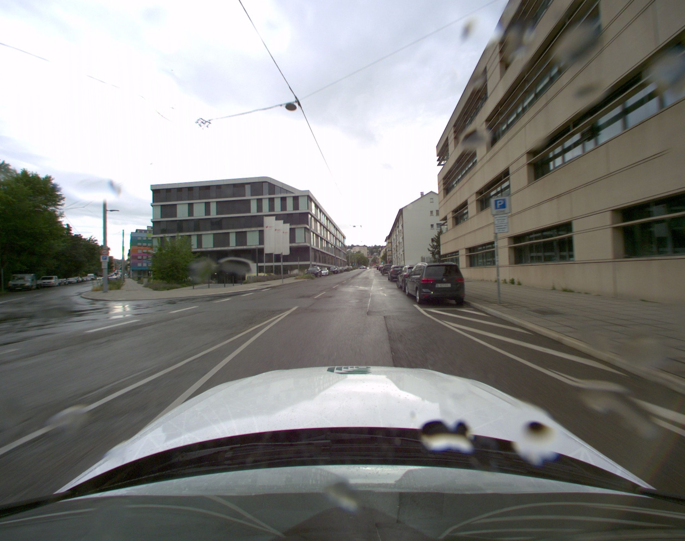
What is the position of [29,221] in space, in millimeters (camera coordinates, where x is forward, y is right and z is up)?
(40226, -46906, 7264)

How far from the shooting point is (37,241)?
4092 centimetres

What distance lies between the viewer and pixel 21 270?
4193 cm

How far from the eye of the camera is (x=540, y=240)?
13.3 metres

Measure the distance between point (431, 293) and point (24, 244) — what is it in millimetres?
57768

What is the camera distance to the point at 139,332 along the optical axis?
23.0ft

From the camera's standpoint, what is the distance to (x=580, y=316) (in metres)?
6.59

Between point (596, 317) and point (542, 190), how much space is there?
9.04 metres

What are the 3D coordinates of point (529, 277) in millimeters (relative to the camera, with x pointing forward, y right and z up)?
(14365, 10153, -355)

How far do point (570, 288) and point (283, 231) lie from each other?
30763mm

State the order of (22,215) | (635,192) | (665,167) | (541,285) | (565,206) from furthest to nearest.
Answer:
(22,215), (541,285), (565,206), (635,192), (665,167)

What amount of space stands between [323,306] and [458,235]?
2047cm

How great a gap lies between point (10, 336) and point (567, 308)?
50.2ft

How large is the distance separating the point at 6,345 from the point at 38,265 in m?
61.4

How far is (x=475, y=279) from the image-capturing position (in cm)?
2214

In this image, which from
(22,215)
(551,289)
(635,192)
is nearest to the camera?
(635,192)

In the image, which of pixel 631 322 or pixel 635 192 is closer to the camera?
pixel 631 322

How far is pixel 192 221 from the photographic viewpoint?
195 feet

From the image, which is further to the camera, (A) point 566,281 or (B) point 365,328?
(A) point 566,281

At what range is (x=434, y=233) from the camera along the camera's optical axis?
53.0 metres

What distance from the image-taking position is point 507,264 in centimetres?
1670

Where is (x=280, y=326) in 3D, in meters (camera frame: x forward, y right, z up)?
(7.16, -1.66, -1.46)

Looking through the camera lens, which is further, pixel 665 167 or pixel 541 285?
pixel 541 285
